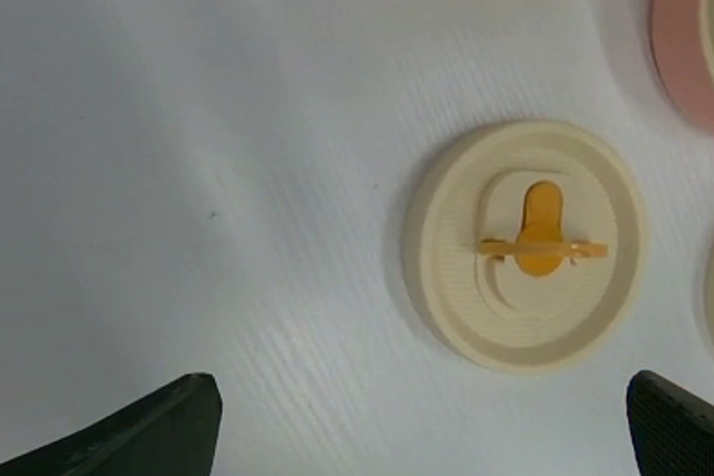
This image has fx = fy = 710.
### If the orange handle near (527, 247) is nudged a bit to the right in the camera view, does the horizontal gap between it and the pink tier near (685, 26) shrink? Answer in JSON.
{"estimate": "yes"}

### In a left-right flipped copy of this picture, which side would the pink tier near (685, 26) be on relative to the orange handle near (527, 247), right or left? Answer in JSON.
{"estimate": "left"}

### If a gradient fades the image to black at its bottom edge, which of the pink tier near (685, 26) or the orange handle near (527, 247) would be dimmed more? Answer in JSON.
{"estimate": "the orange handle"}

